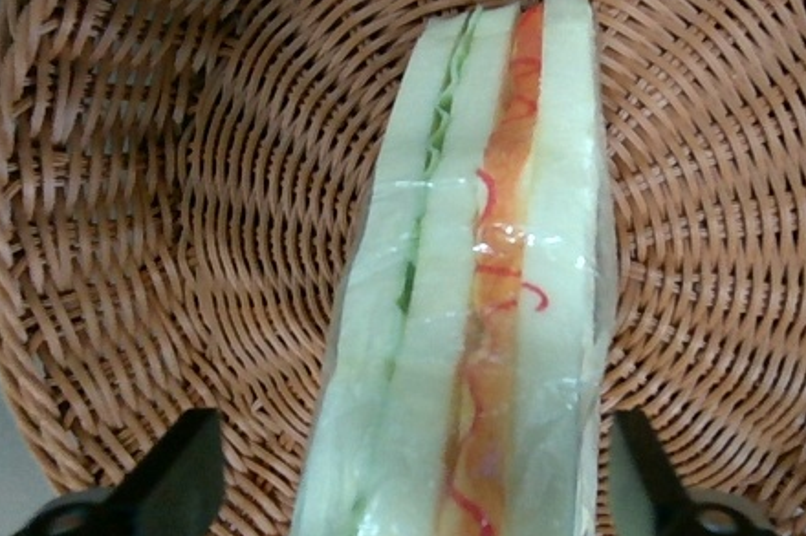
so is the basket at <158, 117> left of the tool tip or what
Yes
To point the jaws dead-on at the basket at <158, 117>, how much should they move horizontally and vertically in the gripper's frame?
8.6 cm left, 6.7 cm up
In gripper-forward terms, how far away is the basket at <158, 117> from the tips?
Approx. 6.9 cm
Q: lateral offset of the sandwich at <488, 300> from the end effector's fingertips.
1.5 cm right
